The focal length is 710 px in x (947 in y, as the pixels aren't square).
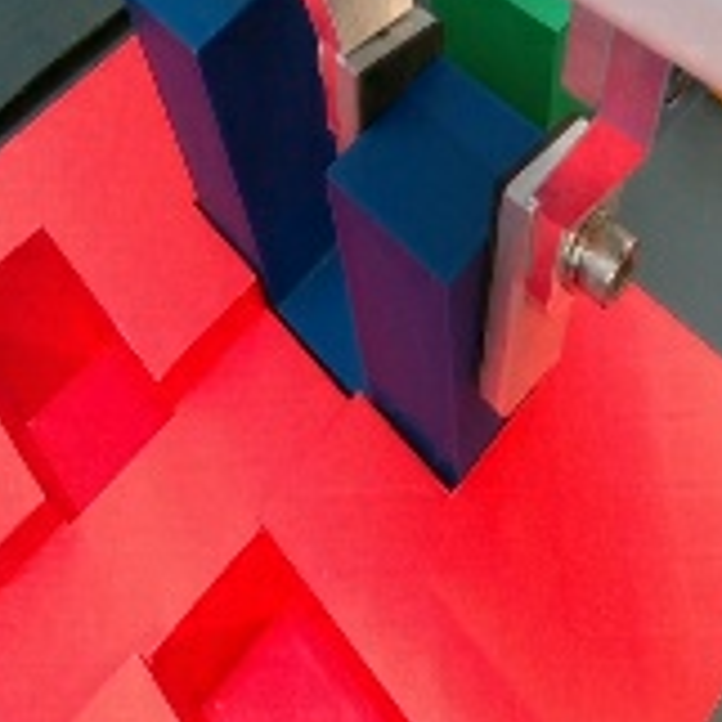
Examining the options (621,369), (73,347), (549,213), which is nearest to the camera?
(549,213)

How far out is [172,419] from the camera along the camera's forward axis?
19.1 cm

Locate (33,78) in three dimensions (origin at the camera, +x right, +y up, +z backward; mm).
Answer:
(-144, 93, -327)

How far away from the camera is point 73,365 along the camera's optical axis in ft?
0.795

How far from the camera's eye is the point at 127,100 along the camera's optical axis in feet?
0.766

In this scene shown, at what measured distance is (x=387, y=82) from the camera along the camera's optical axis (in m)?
0.141

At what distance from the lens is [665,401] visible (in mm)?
161

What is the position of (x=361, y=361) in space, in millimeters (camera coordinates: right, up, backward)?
(0, 0, -190)

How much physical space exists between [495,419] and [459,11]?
0.503 ft

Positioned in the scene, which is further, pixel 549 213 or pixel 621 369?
pixel 621 369

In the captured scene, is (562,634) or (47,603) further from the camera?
(47,603)

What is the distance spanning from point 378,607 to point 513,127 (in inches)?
3.11

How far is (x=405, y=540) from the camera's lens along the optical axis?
0.156 metres

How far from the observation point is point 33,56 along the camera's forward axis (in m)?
0.325

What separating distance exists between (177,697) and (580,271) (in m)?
0.116

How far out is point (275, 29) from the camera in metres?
0.170

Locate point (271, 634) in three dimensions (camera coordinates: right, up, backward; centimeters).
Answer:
(-2.5, -5.7, -19.4)

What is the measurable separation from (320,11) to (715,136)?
0.194 metres

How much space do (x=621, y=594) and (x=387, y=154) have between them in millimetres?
83

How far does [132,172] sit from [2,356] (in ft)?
0.194

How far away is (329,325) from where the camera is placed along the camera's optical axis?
199mm

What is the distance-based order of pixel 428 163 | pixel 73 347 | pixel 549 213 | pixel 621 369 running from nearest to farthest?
1. pixel 549 213
2. pixel 428 163
3. pixel 621 369
4. pixel 73 347

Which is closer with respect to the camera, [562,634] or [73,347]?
[562,634]
